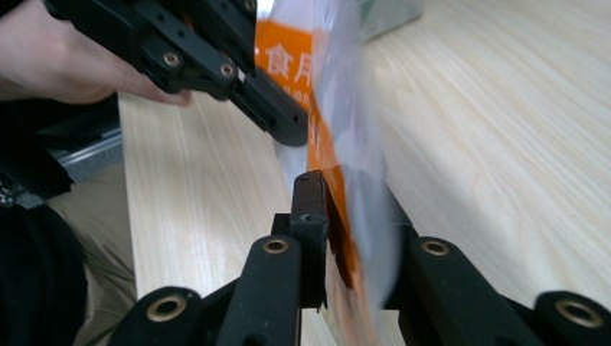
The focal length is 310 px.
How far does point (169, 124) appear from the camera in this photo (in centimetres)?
30.4

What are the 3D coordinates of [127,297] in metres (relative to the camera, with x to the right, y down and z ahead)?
(-0.193, 0.136, 0.338)

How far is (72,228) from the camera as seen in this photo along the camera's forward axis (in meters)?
0.355

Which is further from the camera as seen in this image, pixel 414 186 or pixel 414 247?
pixel 414 186

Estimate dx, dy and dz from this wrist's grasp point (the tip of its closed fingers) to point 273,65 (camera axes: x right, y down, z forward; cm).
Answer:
(-2.4, -5.7, 3.5)

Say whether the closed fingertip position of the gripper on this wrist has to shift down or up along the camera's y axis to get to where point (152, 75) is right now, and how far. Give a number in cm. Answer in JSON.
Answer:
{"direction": "up", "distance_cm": 4.9}

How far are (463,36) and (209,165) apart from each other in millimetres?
263

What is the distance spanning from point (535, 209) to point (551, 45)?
165mm

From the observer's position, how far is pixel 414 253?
6.8cm

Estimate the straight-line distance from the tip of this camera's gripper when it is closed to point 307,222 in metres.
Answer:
0.038

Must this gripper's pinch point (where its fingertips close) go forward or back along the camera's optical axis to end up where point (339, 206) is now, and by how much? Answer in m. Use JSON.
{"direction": "back", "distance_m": 0.028}

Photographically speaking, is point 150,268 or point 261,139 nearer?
point 150,268

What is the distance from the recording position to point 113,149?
119.5 centimetres

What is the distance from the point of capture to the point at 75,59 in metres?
0.166

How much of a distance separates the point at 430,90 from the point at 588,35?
0.144m

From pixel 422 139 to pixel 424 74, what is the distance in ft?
0.240

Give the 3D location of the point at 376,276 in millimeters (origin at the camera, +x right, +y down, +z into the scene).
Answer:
(17, 24, 73)

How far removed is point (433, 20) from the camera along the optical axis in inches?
12.41

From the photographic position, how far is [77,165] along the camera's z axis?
1.182 metres

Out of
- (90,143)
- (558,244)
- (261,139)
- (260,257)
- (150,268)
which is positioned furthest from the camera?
(90,143)

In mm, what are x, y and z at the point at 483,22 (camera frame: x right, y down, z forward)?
(173, -146, 301)

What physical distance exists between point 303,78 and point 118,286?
327mm

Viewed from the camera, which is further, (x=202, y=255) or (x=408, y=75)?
(x=408, y=75)

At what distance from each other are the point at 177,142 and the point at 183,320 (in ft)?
0.860

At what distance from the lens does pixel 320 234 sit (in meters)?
0.076

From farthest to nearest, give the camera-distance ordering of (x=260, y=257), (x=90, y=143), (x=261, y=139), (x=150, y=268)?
(x=90, y=143) > (x=261, y=139) > (x=150, y=268) > (x=260, y=257)

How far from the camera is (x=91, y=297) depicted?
31.3cm
